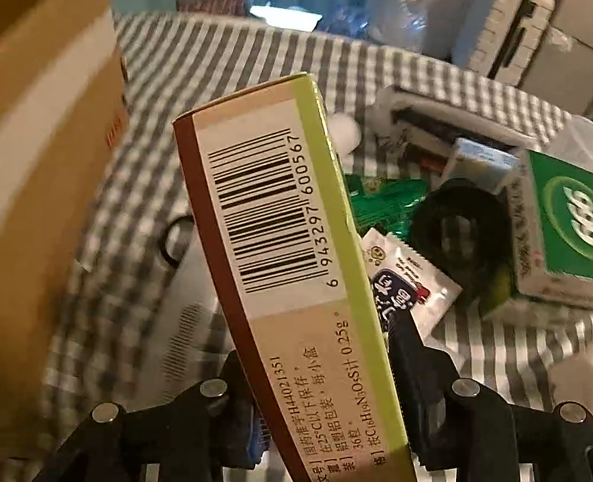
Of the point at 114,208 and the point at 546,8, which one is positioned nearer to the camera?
the point at 114,208

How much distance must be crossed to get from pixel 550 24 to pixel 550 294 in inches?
61.15

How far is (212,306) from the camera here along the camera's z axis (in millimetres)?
203

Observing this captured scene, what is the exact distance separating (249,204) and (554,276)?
0.526 feet

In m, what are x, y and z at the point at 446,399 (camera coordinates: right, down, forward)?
(0.033, 0.037, 0.074)

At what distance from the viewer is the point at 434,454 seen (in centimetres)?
6.5

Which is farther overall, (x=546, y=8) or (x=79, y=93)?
(x=546, y=8)

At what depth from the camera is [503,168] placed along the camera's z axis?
0.217 m

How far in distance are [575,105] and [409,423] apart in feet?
6.161

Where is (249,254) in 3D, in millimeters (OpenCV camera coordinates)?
(-10, 3, 77)

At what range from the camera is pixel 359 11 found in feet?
4.656

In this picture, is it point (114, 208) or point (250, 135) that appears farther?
point (114, 208)

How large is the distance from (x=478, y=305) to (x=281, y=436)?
0.183 metres

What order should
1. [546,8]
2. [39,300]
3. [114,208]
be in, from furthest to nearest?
[546,8]
[114,208]
[39,300]

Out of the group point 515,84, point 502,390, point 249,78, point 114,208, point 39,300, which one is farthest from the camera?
point 515,84

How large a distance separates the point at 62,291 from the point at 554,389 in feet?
1.016

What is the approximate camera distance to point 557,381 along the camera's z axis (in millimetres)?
172

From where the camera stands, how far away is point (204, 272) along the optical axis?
0.701 ft

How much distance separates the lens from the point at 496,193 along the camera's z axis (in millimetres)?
217

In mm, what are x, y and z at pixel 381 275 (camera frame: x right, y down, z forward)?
(46, 19, 197)

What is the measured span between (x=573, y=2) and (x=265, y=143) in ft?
5.495

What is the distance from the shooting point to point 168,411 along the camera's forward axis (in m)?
0.079

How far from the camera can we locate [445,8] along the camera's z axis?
4.742 ft
